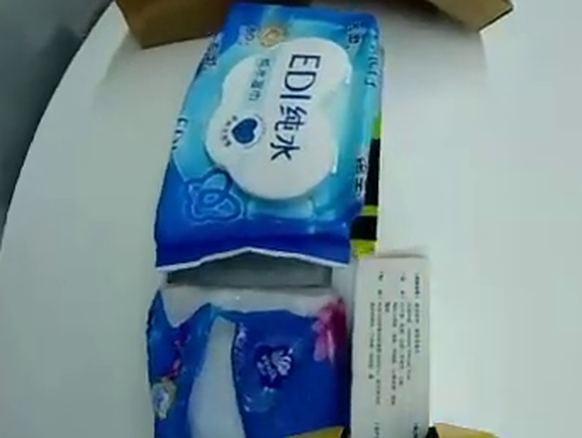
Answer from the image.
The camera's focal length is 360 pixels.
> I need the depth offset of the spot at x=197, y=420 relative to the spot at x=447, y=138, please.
Roughly -9.1 centimetres
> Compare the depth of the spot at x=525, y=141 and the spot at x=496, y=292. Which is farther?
The spot at x=525, y=141
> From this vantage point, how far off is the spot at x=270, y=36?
Roughly 21.6 centimetres
